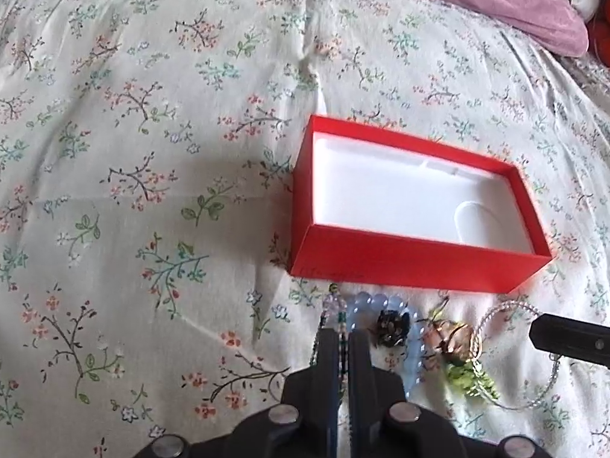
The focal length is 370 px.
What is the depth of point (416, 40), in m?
0.39
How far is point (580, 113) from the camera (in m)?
0.45
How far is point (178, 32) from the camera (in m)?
0.31
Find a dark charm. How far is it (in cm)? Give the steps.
Pixel: (392, 324)
Edges: (393, 310), (393, 347)
Apparent size = 347 − 310 = 37 px
Physical size ≈ 2.4 cm
Depth = focal length × physical size ÷ apparent size = 370 × 2.4 ÷ 37 = 24.0 cm
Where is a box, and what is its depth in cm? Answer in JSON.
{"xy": [388, 206], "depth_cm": 24.2}
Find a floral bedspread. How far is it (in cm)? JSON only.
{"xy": [84, 285], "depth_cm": 18.7}
